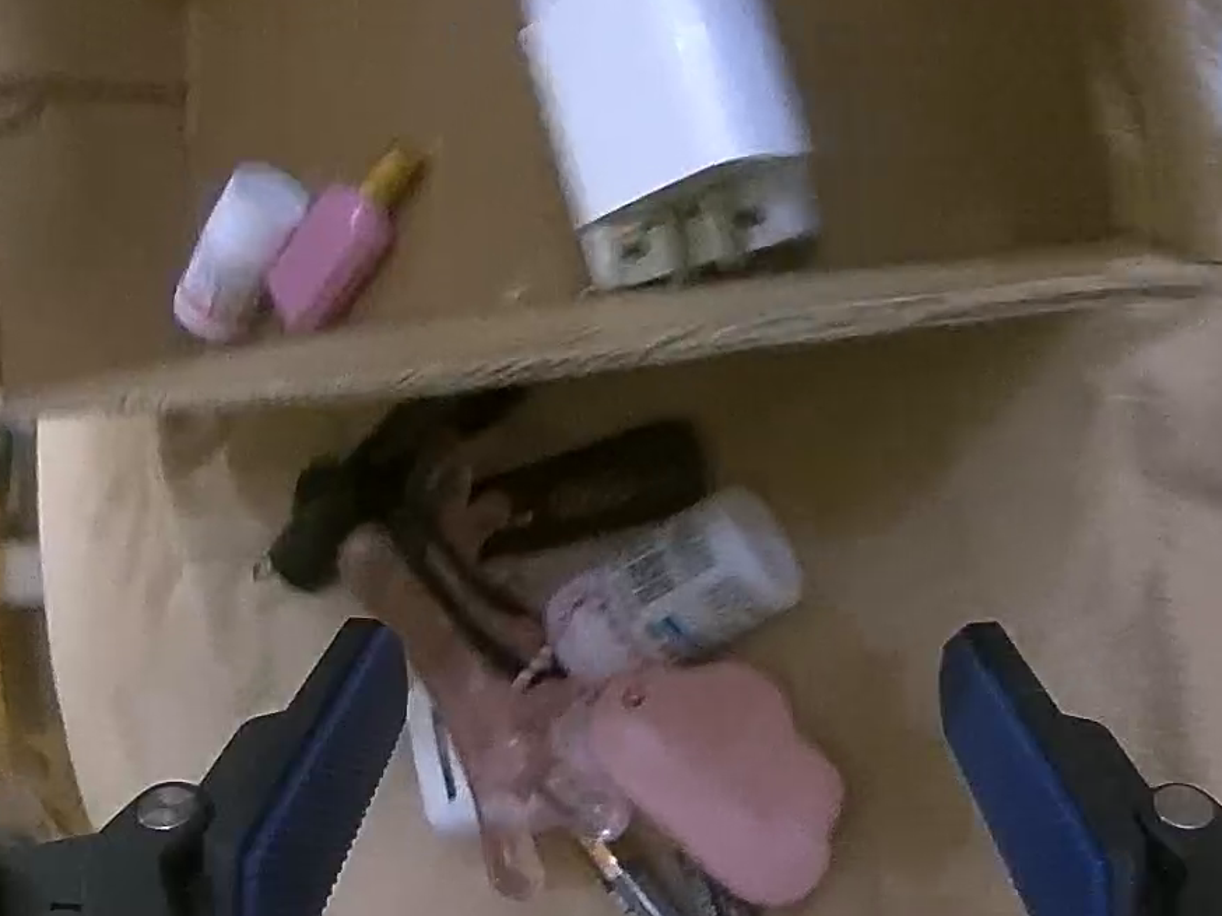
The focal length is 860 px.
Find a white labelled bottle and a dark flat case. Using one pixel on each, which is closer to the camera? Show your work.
White labelled bottle: pixel (703, 575), depth ≈ 15.7 cm
Dark flat case: pixel (599, 484), depth ≈ 18.6 cm
Compare the depths: 15.7 < 18.6
Closer: white labelled bottle
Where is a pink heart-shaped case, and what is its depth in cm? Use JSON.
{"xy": [724, 785], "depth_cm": 14.9}
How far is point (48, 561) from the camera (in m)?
0.311
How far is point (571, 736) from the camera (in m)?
0.157
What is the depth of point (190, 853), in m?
0.067
